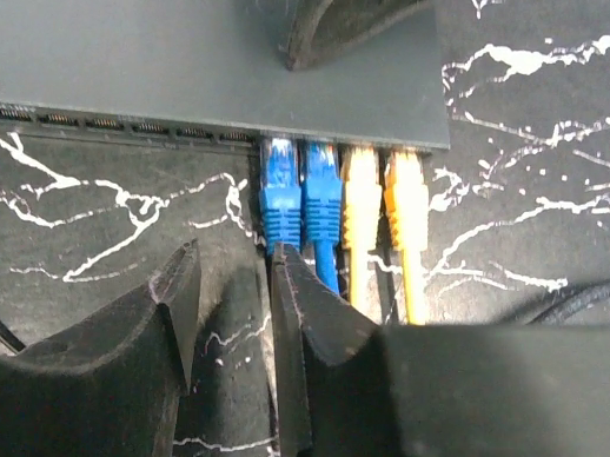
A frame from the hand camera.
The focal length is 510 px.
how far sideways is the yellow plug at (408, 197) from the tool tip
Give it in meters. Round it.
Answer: From here, 0.06 meters to the right.
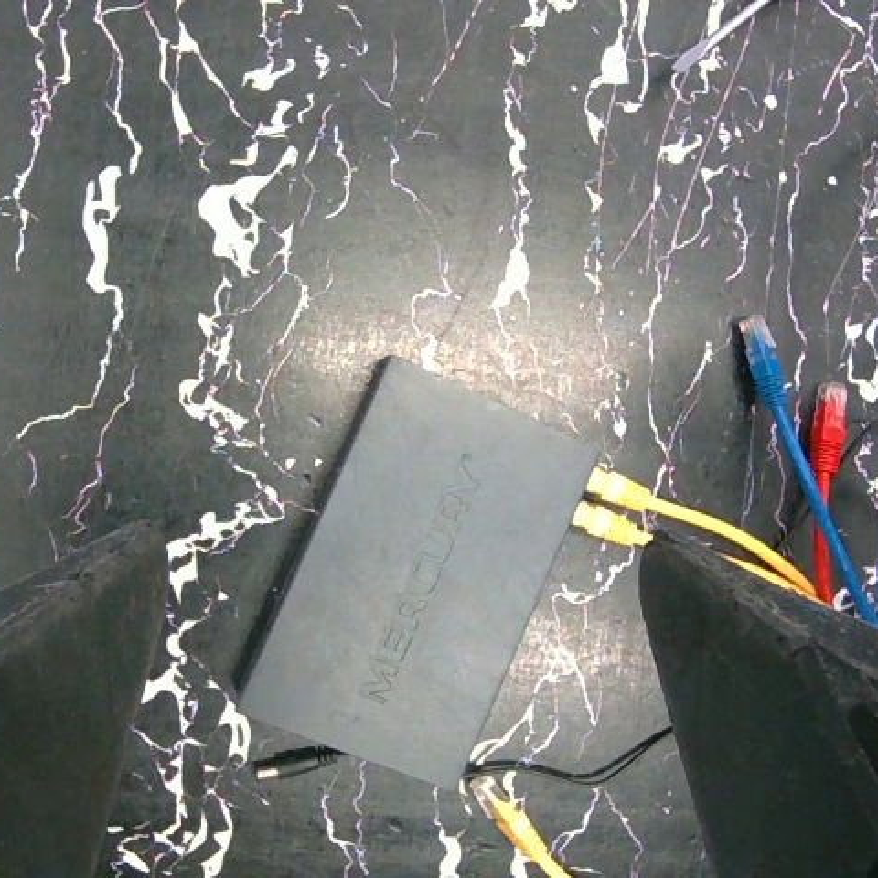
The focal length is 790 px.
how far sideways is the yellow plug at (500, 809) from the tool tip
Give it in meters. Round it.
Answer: From here, 0.04 meters to the right.
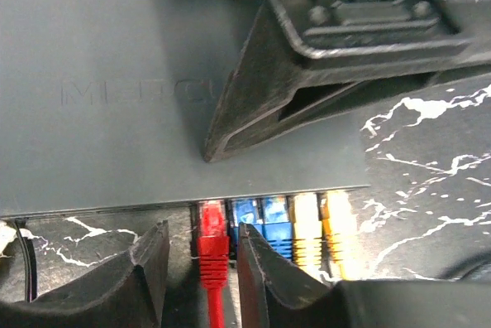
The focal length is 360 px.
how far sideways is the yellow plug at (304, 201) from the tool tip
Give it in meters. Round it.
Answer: From here, 0.05 meters to the right.
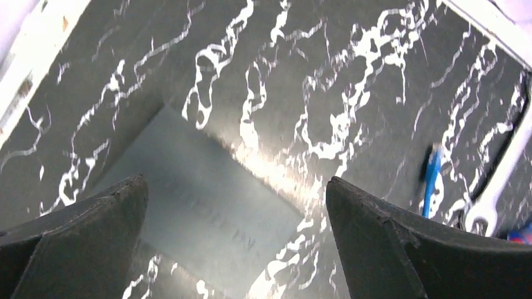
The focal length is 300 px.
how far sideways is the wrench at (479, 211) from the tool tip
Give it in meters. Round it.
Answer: From here, 0.27 meters to the right.
